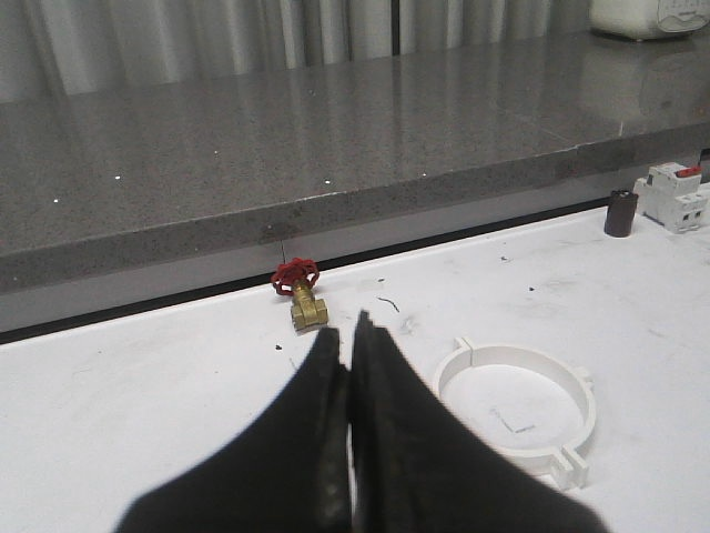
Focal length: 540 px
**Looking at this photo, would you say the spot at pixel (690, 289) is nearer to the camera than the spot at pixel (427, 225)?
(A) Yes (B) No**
(A) Yes

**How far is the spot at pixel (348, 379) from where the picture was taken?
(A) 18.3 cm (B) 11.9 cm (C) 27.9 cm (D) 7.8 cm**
(B) 11.9 cm

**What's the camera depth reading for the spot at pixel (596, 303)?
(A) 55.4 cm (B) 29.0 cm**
(A) 55.4 cm

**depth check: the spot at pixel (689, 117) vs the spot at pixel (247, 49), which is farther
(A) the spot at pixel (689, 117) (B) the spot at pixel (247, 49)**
(B) the spot at pixel (247, 49)

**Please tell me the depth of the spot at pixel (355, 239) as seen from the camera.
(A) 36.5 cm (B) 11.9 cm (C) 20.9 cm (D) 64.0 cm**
(D) 64.0 cm

